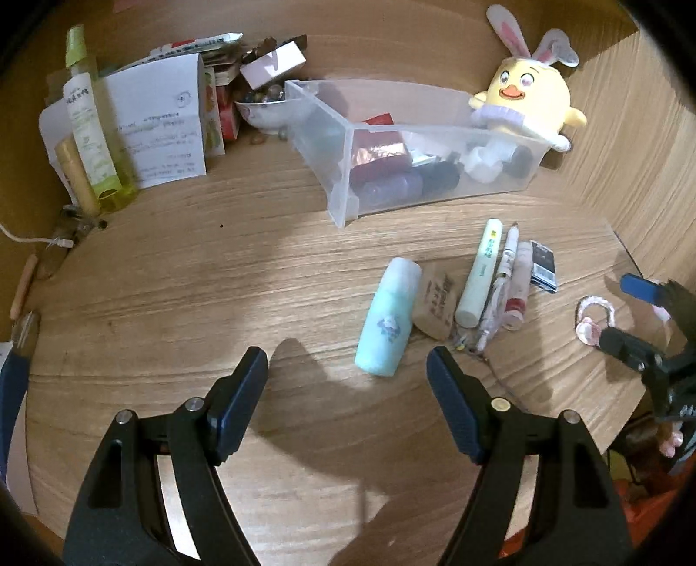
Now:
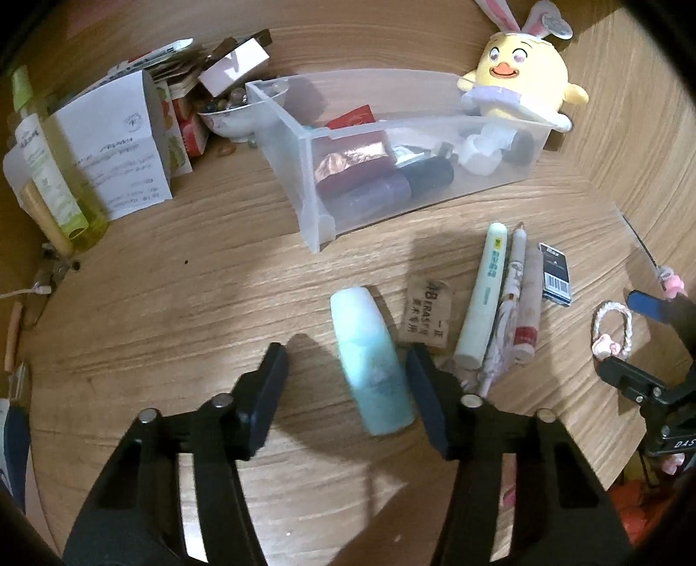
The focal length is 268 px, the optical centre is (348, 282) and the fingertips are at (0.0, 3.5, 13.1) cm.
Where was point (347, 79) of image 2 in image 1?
[370, 89]
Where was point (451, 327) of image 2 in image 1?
[452, 294]
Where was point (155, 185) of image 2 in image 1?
[191, 160]
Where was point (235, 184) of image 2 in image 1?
[267, 169]
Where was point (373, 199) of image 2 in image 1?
[391, 190]
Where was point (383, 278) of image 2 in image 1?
[396, 252]
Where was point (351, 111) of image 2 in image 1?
[374, 117]
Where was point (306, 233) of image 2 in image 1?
[333, 211]
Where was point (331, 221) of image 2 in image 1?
[356, 203]
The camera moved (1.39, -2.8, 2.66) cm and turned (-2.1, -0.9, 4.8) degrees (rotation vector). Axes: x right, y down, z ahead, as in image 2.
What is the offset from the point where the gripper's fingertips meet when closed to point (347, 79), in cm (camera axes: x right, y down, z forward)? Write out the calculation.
Same point in image 1: (370, 89)
Lens distortion: too large to triangulate
Depth by eye ≈ 21.5 cm
Right of the camera ≈ -0.1 cm
Down from the camera ≈ -20.6 cm
Offset = (right, down, depth) - fingertips = (-0.1, -20.6, 21.5) - (0.0, 3.5, 13.1) = (-0.1, -24.1, 8.4) cm
Would the fingertips close on that exact spot? no
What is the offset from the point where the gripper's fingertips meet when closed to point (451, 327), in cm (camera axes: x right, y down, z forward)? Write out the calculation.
Same point in image 1: (452, 294)
Lens distortion: small
Corrected for the turn = (452, 294) rotated by (2.1, 0.9, -4.8) degrees = (457, 275)
Shift in y = 275 - 327 = -52 px
Pixels from centre = 275 - 282 = -7 px
Depth = (focal length · move down - pixels from centre · move ahead) / shift = (268 · (-2.8) - (-7) · 2.66) / (-52) = (-750.4 - (-18.62)) / (-52) = -731.78 / (-52) = 14.1 cm
Right of the camera ≈ 5.8 cm
Down from the camera ≈ 2.5 cm
Offset = (right, down, depth) - fingertips = (5.8, 2.5, 14.1) - (0.0, 3.5, 13.1) = (5.8, -1.0, 1.0) cm
Would the fingertips close on that exact spot? no
